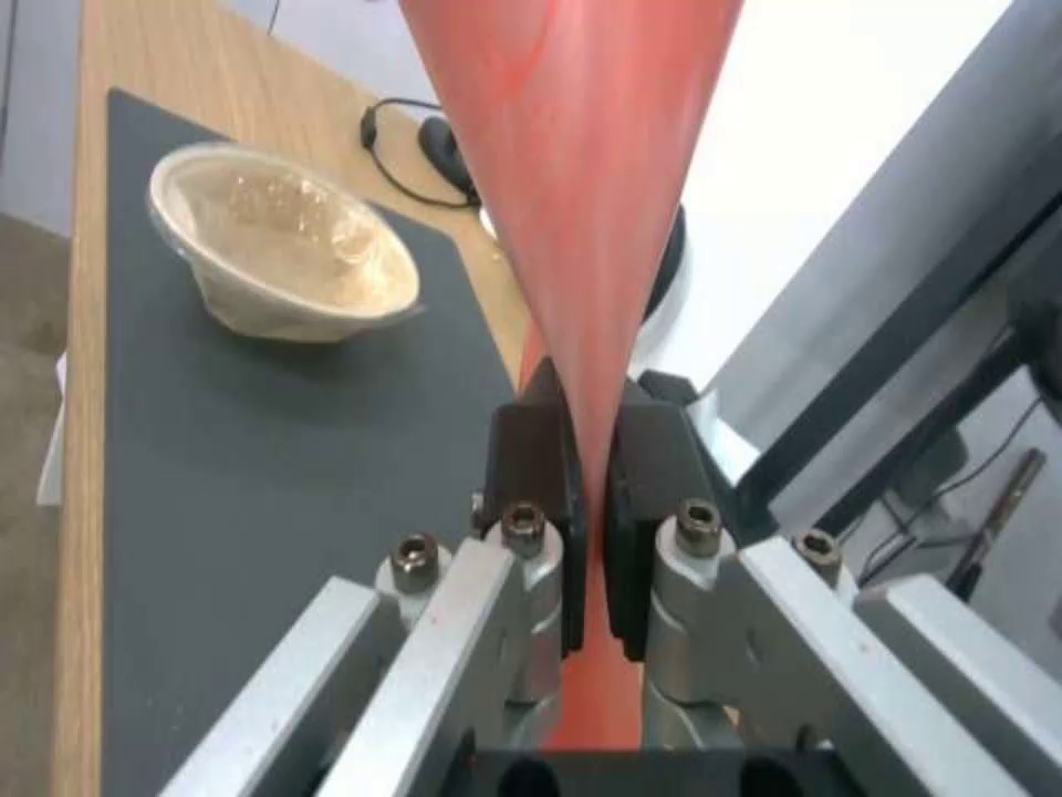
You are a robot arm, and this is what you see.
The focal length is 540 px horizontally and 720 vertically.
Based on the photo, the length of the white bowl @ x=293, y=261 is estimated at 20.6 cm.
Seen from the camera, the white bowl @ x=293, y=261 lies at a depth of 48.8 cm.
